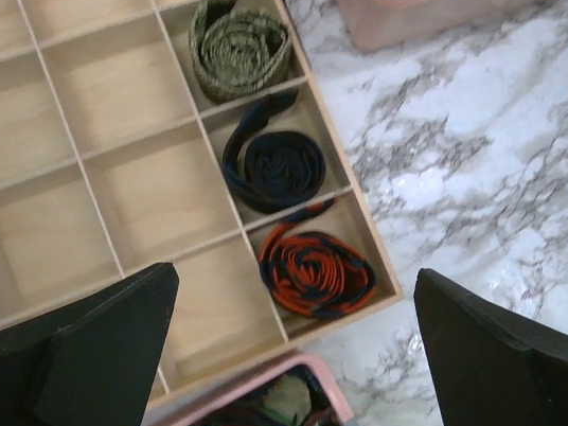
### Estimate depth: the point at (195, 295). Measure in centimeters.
40.7 cm

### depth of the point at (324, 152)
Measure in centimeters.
42.3 cm

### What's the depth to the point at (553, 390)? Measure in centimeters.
6.1 cm

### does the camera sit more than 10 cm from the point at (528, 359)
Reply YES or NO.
NO

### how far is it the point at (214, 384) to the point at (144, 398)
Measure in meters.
0.275 m

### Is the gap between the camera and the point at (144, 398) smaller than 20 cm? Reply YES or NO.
YES

